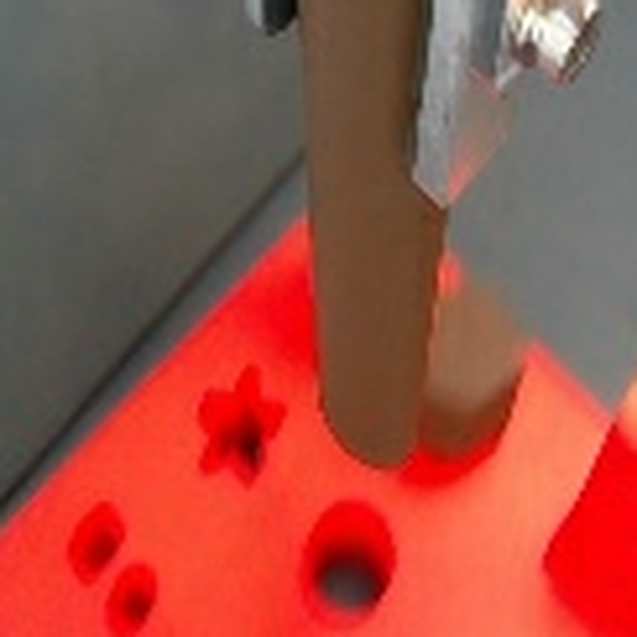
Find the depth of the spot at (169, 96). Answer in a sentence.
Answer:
The spot at (169, 96) sits about 17.1 inches away.
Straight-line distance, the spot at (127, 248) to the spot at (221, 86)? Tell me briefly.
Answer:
About 3.4 inches, straight-line.
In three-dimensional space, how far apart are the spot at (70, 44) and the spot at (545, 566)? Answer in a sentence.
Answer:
That's roughly 11.3 inches.
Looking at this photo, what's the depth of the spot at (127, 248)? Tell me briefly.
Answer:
16.8 inches.
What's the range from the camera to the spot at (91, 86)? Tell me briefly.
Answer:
Approximately 16.1 inches.
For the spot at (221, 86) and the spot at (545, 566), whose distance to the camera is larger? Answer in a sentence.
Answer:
The spot at (221, 86) is further away.
